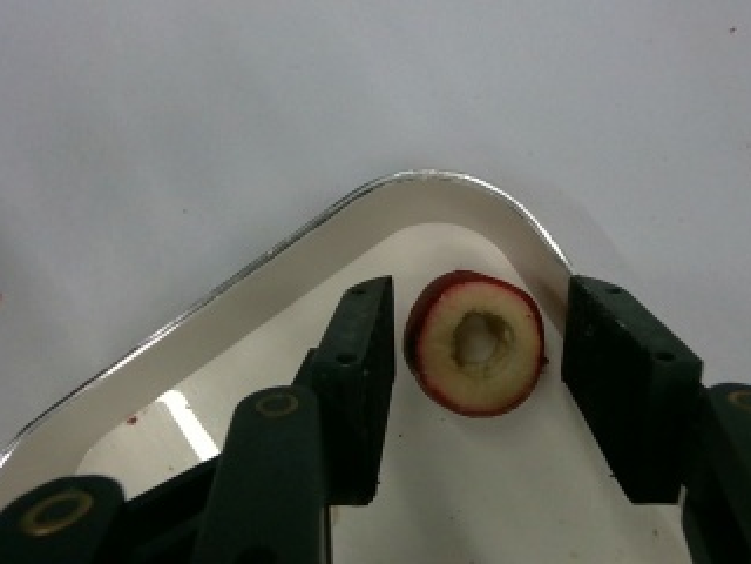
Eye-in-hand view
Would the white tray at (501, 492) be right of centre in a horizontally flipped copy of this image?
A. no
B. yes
A. no
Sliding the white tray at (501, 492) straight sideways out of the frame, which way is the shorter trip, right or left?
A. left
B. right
B. right
